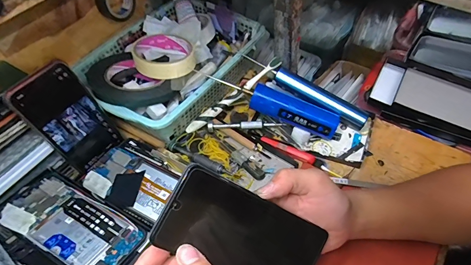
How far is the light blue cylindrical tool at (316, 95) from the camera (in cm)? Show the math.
Opposite edges: (274, 72), (366, 123)
Physical size parallel to the image plane ≈ 16.2 cm
Size in pixels = √((366 - 274)² + (123 - 72)²) = 105 px
Focal length ≈ 320 px
Distance from the camera = focal length · physical size / size in pixels = 320 · 16.2 / 105 = 49.4 cm
